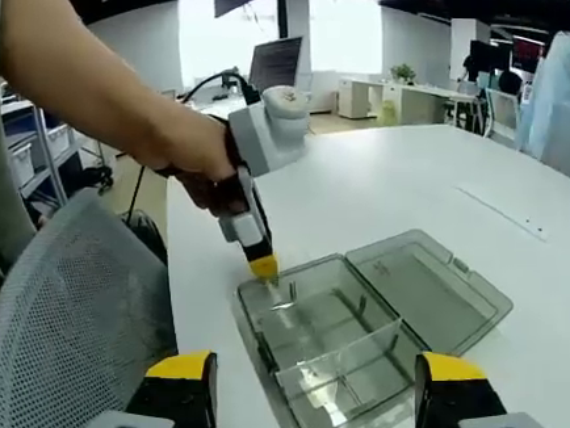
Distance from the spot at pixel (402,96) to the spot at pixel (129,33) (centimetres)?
About 417.0 cm.

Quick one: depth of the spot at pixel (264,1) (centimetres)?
About 330.5 cm.

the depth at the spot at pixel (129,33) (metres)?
About 2.971 m.

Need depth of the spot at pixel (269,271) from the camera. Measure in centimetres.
About 28.2 cm.

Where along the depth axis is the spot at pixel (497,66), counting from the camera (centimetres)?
About 255.8 cm.

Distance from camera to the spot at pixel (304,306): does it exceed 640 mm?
No.

